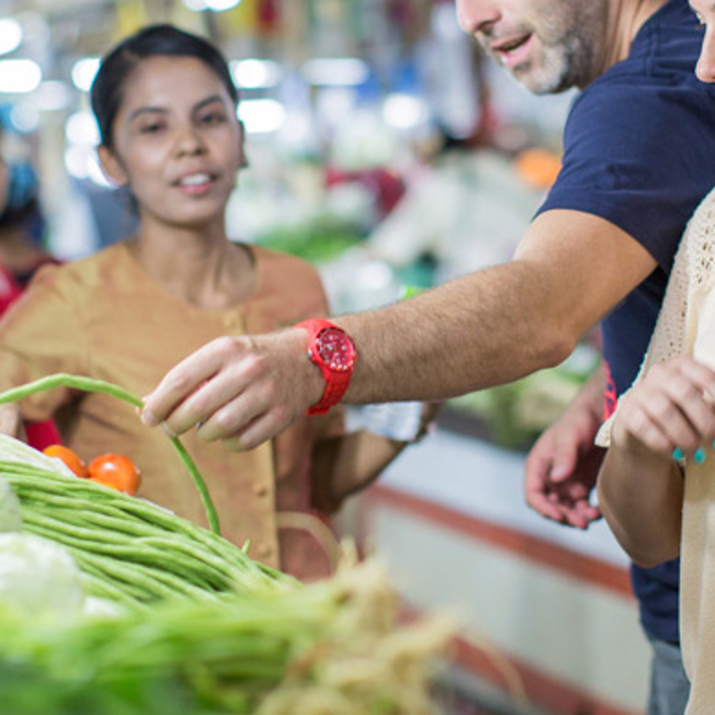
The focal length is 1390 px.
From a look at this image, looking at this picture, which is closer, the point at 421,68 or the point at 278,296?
the point at 278,296

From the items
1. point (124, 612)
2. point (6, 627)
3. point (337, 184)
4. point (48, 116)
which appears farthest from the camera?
point (48, 116)

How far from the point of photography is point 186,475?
2364 millimetres

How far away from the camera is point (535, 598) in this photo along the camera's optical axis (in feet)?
14.6

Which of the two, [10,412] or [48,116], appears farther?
[48,116]

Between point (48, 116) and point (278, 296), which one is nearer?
point (278, 296)

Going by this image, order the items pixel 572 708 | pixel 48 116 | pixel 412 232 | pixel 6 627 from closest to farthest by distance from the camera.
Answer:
pixel 6 627, pixel 572 708, pixel 412 232, pixel 48 116

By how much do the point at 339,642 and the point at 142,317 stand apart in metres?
1.51

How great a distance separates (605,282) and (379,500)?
3.69m

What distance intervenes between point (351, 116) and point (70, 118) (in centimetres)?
314

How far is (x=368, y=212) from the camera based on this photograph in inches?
328

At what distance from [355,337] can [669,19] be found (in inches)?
32.3

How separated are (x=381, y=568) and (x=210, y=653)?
0.15 meters

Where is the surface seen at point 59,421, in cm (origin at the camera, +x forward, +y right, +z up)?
(248, -53, -11)

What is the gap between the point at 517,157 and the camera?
7.64m

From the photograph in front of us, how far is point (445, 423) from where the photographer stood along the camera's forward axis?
5189 mm

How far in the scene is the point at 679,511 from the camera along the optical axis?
195 centimetres

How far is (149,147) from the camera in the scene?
2.52 m

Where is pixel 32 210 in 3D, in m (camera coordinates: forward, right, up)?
(4.95, -1.15, 0.52)

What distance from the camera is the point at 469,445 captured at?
4.90 meters

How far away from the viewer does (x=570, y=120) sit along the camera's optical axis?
2.10 meters

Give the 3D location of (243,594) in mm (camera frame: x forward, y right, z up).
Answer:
(1329, -108, -225)

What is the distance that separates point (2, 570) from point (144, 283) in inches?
55.7
